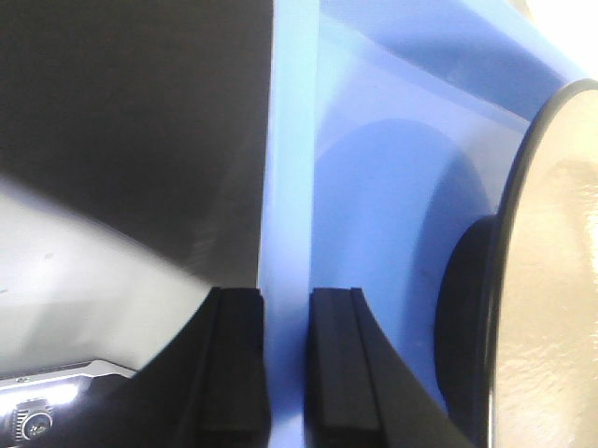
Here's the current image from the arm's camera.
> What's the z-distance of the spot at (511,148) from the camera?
about 26.3 centimeters
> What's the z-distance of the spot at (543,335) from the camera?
about 18.5 centimeters
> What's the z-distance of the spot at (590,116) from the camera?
about 19.0 centimeters
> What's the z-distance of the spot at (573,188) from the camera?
about 19.9 centimeters
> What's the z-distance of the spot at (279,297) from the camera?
about 10.6 centimeters
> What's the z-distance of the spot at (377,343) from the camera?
about 8.7 centimeters
